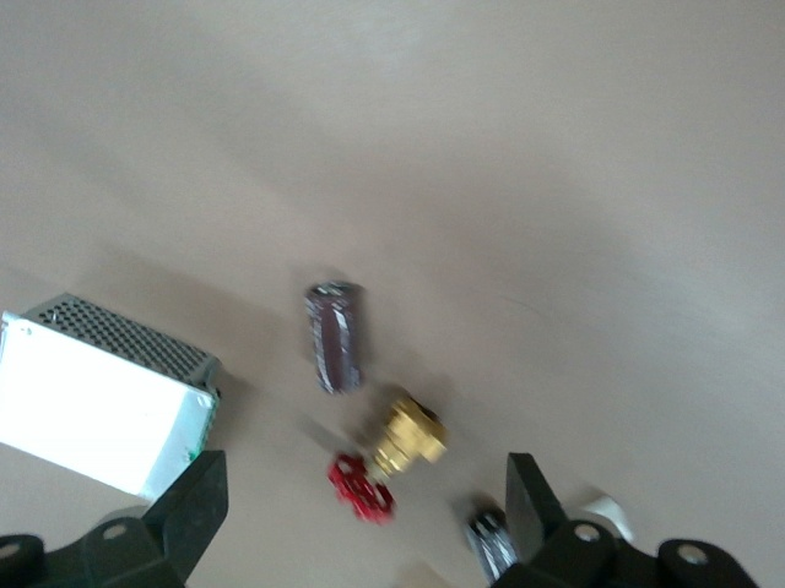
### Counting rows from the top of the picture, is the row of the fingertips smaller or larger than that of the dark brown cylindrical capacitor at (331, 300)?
Larger

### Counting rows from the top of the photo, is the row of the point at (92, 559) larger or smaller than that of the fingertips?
Larger

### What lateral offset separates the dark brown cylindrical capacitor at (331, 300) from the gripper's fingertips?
Left by 0.026 m

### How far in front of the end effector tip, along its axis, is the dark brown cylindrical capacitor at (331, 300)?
0.108 m

